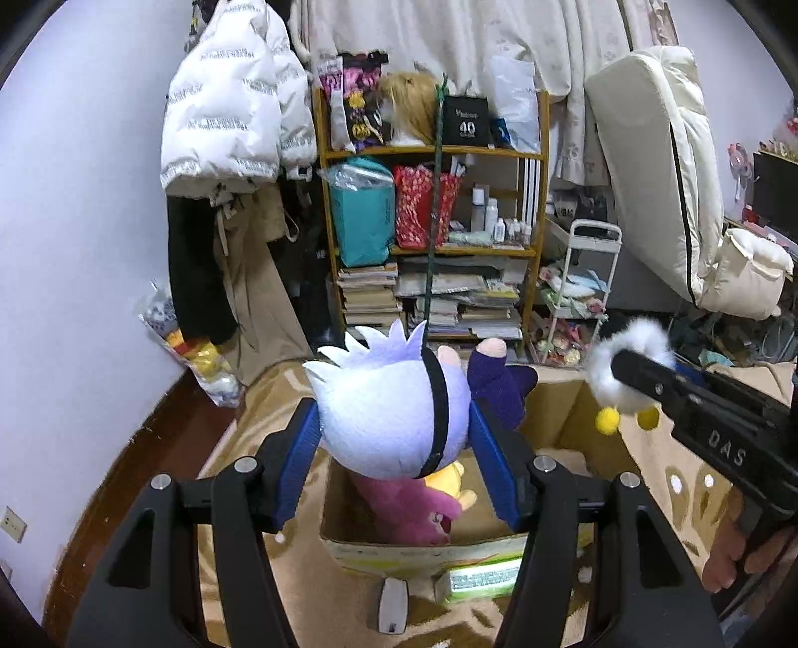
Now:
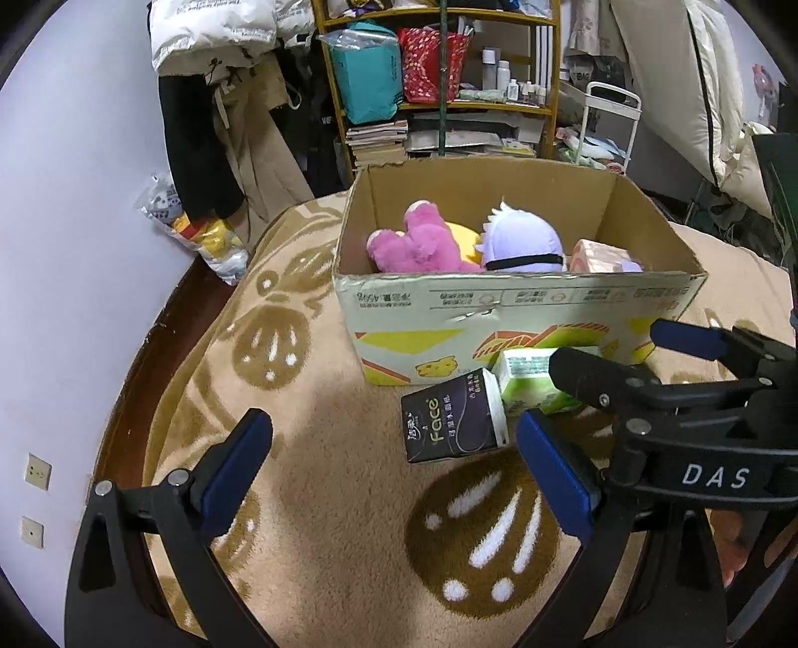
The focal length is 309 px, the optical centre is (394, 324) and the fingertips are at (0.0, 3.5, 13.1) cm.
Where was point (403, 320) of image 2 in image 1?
[372, 558]
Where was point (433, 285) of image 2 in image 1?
[394, 549]
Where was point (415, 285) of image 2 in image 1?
[380, 549]
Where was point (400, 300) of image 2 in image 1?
[369, 552]
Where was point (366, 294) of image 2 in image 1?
[344, 549]
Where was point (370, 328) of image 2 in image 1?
[347, 558]
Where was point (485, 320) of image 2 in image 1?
[436, 558]
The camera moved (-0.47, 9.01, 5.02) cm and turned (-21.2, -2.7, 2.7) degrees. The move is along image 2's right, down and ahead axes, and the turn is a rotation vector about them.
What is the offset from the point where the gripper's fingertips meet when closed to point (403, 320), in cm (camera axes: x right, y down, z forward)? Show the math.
In image 1: (372, 558)
Lens distortion: too large to triangulate
Depth ≈ 16.0 cm
Right of the camera = (x - centre x) * depth / focal length = (403 - 394) * 16.0 / 309 = 0.5 cm
Down from the camera = (y - centre y) * depth / focal length = (320 - 324) * 16.0 / 309 = -0.2 cm
From the fingertips = (right, down, depth) - fingertips = (0.5, -0.2, 16.0) - (0.0, 3.5, 13.1) = (0.5, -3.7, 2.9) cm
Would closing now pinch that exact spot? no
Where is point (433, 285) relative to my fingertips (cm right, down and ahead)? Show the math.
In image 1: (394, 549)
Lens distortion: too large to triangulate
Depth ≈ 13.7 cm
Right of the camera = (x - centre x) * depth / focal length = (433 - 394) * 13.7 / 309 = 1.7 cm
Down from the camera = (y - centre y) * depth / focal length = (285 - 324) * 13.7 / 309 = -1.7 cm
From the fingertips = (right, down, depth) - fingertips = (1.7, -1.7, 13.7) - (0.0, 3.5, 13.1) = (1.7, -5.2, 0.6) cm
Would closing now pinch that exact spot? no
